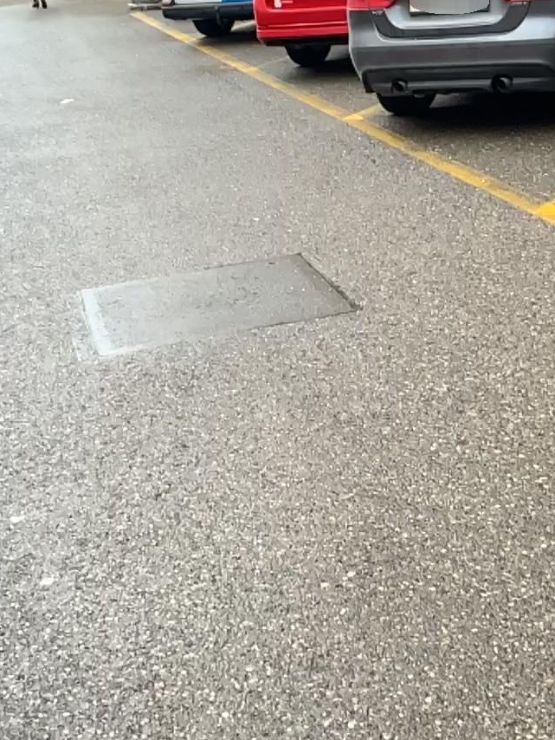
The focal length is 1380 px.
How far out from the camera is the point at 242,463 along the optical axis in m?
3.96

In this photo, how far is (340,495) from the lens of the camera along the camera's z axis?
368cm

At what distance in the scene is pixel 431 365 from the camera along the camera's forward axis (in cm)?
451

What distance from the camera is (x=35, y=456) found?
4184 millimetres

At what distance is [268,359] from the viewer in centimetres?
476

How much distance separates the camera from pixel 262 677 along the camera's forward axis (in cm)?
287

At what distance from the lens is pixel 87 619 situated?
3195 mm

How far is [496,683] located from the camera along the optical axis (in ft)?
9.00
